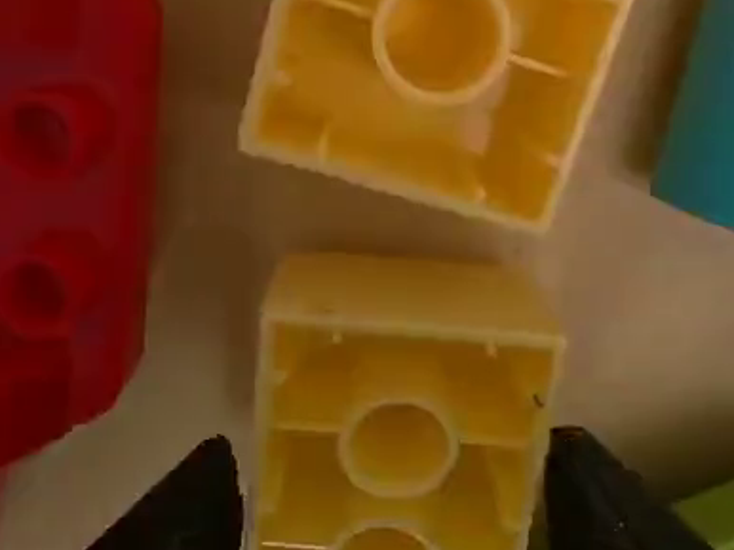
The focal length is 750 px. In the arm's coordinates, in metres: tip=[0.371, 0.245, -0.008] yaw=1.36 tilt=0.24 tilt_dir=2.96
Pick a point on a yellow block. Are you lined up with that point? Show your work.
Yellow block: at (404, 311)
Where the gripper would land: (396, 472)
Offset right in the picture: about 0.001 m
Offset up in the picture: about 0.025 m
Picture right, in the arm's axes = (cos(yaw), sin(yaw)) = (cos(1.36), sin(1.36)) = (0.209, 0.978)
Picture up, in the arm's axes = (-sin(yaw), cos(yaw)) = (-0.978, 0.209)
Move = offset right * picture right + offset up * picture up = 0.001 * (0.209, 0.978) + 0.025 * (-0.978, 0.209) = (-0.024, 0.006) m
New position = tip + move = (0.371, 0.245) + (-0.024, 0.006) = (0.347, 0.251) m
Distance to move = sqrt((-0.024)^2 + 0.006^2) = 0.025 m
Lined up (within 0.02 m)? 0.025 >= 0.02, so no
